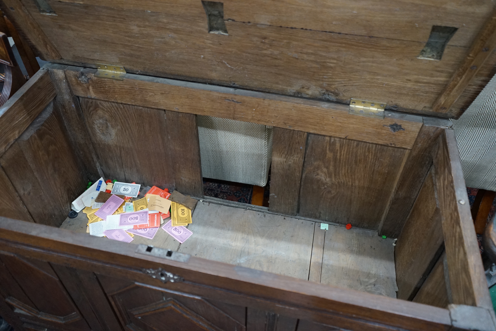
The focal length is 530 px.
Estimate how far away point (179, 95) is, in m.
1.55
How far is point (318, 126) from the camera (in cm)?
149.4
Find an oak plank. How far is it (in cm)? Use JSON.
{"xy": [244, 106], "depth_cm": 151.5}
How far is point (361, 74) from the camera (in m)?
1.37
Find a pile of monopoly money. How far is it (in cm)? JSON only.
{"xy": [134, 210], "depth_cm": 175.2}
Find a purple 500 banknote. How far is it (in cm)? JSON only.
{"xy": [144, 232], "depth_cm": 169.2}
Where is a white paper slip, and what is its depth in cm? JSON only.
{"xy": [88, 192], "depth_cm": 179.3}
